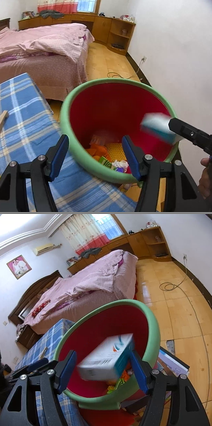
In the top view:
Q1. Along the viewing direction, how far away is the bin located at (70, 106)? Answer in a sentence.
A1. Looking through the camera, the bin located at (70, 106) is about 17.5cm away.

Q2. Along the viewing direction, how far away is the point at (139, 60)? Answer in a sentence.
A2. Looking through the camera, the point at (139, 60) is about 157.5cm away.

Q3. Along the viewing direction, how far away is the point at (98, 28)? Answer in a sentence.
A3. Looking through the camera, the point at (98, 28) is about 220.6cm away.

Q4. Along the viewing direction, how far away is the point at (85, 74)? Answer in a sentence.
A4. Looking through the camera, the point at (85, 74) is about 70.2cm away.

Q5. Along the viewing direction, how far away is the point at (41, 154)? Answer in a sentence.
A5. Looking through the camera, the point at (41, 154) is about 13.0cm away.

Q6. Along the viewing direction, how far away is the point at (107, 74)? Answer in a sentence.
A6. Looking through the camera, the point at (107, 74) is about 143.5cm away.

